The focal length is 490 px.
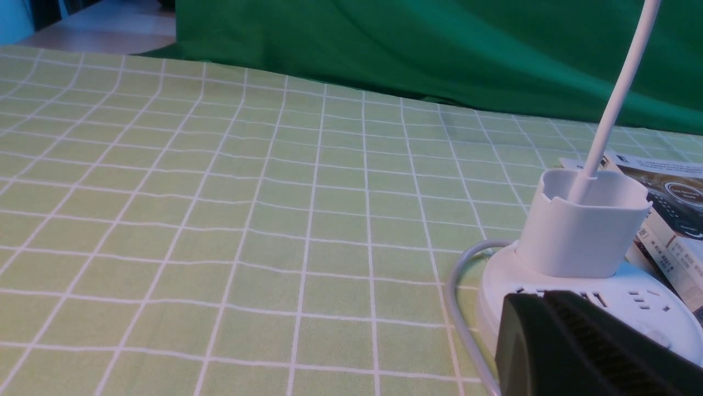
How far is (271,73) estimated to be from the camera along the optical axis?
0.662 metres

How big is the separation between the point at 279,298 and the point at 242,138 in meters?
0.234

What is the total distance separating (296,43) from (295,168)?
0.234 metres

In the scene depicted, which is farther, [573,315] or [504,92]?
[504,92]

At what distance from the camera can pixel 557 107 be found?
0.623 meters

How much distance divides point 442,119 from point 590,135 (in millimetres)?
179

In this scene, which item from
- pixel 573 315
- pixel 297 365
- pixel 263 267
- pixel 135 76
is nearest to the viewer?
pixel 573 315

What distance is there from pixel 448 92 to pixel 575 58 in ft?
0.505

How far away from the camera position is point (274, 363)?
29.1 centimetres

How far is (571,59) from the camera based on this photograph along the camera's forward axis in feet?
1.981

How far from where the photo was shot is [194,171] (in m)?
0.455

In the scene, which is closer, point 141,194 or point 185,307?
point 185,307

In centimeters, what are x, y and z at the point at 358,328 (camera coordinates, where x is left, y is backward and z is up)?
(-0.3, -31.9, -8.0)

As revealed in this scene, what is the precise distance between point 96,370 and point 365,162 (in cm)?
30.2

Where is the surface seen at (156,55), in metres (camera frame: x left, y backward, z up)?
(0.263, -0.665, 0.199)

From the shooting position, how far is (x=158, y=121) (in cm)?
52.7

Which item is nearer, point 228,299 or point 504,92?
point 228,299

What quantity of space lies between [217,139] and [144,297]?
0.221 meters

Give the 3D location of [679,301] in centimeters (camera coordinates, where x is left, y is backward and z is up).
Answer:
(-21.1, -32.3, -6.3)

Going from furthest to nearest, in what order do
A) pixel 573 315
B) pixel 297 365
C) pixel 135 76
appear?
1. pixel 135 76
2. pixel 297 365
3. pixel 573 315

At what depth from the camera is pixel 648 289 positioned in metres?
0.328

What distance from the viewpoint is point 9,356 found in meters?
0.277

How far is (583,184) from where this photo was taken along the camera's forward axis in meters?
0.323
